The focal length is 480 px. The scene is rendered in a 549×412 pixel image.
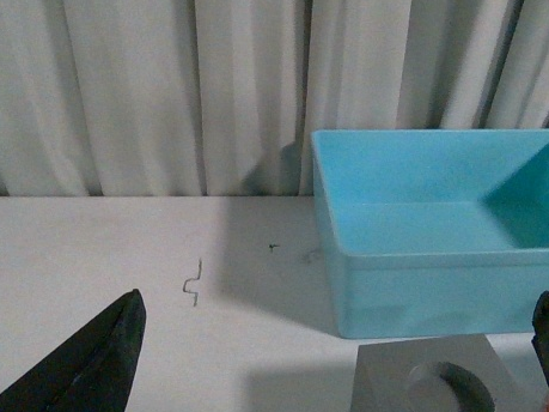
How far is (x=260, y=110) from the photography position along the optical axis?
56.0 centimetres

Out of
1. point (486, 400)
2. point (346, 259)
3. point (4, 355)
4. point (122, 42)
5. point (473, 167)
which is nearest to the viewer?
point (486, 400)

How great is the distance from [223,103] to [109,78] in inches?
5.04

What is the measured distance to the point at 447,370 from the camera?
0.305m

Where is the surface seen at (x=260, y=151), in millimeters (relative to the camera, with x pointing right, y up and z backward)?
(-18, 68, -595)

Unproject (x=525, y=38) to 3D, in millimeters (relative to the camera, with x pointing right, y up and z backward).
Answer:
(279, 186, -517)

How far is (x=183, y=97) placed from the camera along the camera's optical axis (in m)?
0.552

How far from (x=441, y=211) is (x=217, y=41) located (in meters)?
0.341

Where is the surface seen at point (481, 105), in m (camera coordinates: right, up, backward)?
(0.257, 0.124, -0.582)

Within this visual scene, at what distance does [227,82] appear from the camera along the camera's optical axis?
1.747 ft

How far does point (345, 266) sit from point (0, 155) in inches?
17.82

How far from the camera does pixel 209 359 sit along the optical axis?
0.415 metres

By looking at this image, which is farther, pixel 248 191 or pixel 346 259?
pixel 248 191

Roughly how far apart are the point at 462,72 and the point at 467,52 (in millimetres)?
24

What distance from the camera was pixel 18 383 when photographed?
73 millimetres

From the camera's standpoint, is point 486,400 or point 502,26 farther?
point 502,26

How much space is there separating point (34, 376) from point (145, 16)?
0.483m

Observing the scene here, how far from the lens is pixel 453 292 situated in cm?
39.2

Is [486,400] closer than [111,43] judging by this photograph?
Yes

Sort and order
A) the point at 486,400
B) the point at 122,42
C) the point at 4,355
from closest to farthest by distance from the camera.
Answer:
the point at 486,400 < the point at 4,355 < the point at 122,42

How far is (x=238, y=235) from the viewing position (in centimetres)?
56.3

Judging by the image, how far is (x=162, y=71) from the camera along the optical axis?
1.739 feet

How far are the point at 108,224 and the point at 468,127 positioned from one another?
460 millimetres
